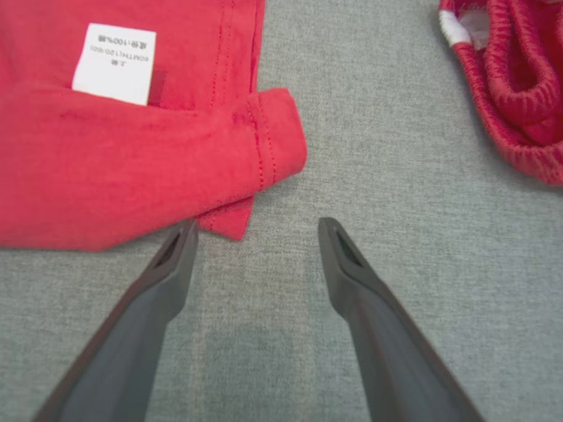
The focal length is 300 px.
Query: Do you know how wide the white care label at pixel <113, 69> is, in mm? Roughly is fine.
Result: 27 mm
